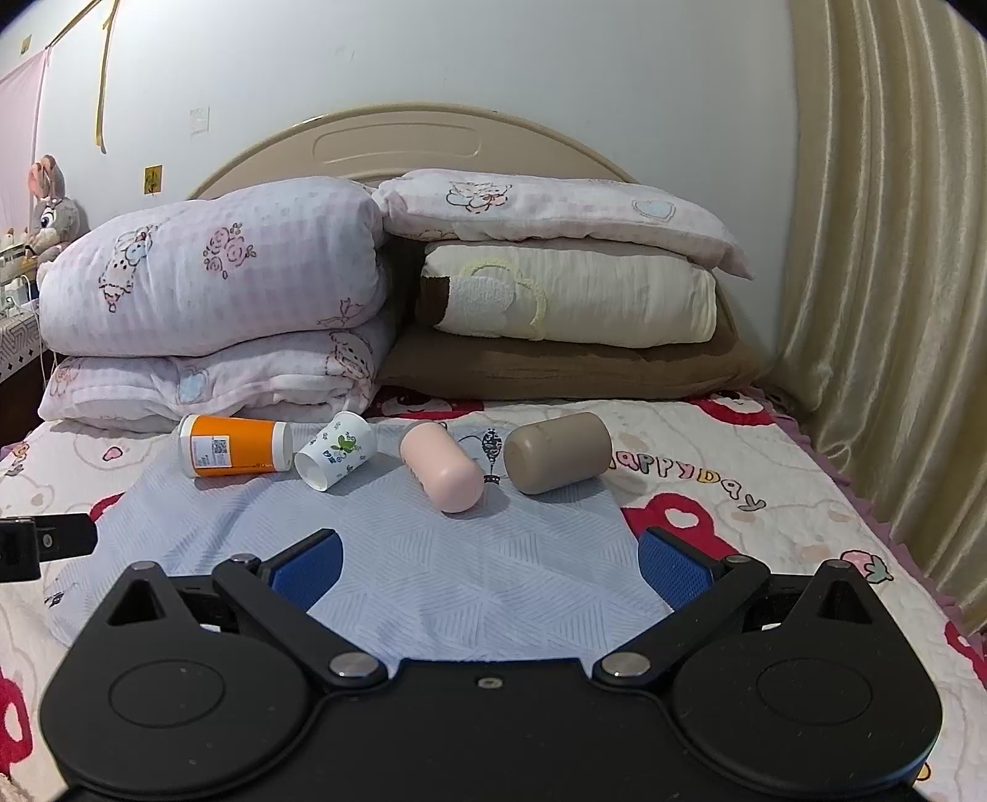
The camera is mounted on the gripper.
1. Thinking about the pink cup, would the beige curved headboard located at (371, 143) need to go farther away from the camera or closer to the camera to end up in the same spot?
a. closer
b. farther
a
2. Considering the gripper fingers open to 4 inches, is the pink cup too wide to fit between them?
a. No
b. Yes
a
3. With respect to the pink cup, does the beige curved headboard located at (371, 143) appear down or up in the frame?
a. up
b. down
a
